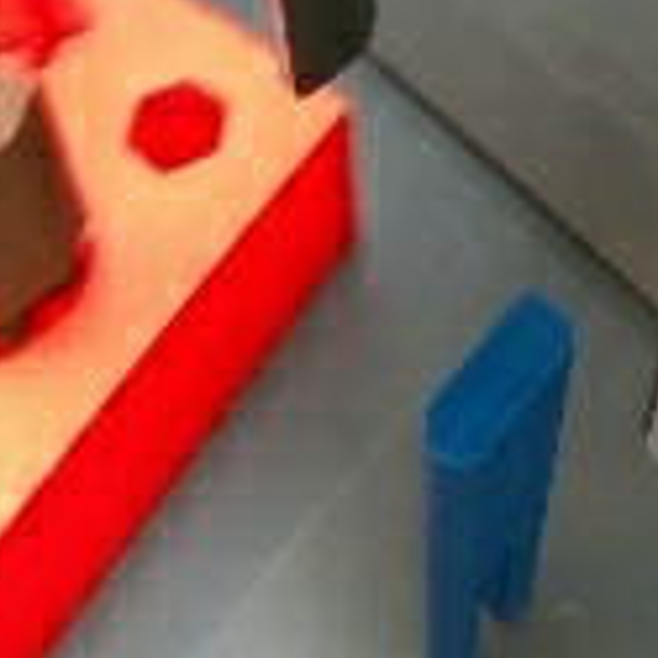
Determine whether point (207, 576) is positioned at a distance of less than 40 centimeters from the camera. yes
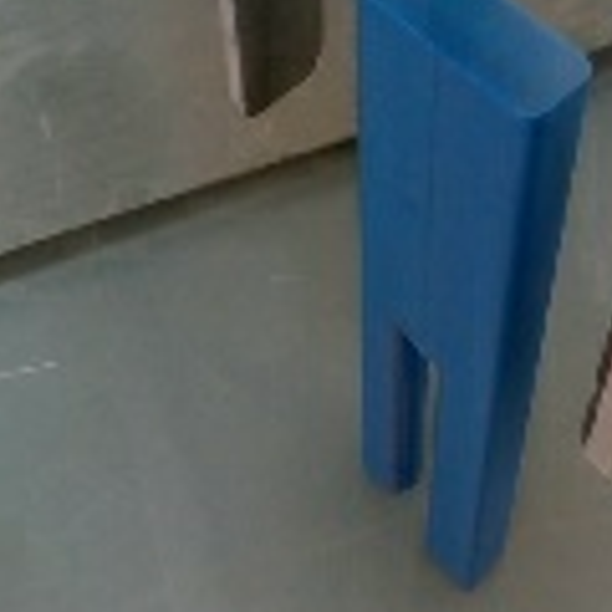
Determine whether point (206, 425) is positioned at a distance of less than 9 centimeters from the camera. no
